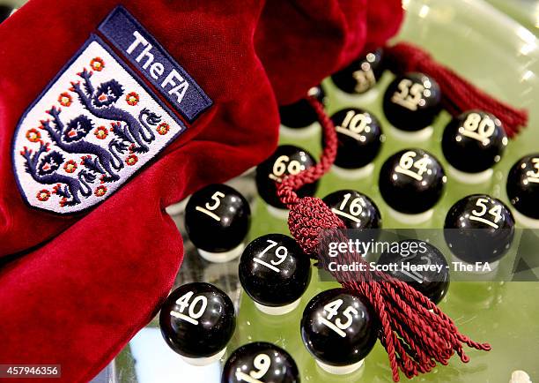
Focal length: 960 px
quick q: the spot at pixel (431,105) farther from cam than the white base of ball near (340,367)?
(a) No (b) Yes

b

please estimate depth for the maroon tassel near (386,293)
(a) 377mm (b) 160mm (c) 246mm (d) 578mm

d

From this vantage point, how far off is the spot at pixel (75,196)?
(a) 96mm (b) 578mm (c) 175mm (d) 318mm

b

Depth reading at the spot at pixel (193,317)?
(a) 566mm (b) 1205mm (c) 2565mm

a

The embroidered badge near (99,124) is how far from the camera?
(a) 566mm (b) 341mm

a

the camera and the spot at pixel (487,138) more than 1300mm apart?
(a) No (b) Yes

a

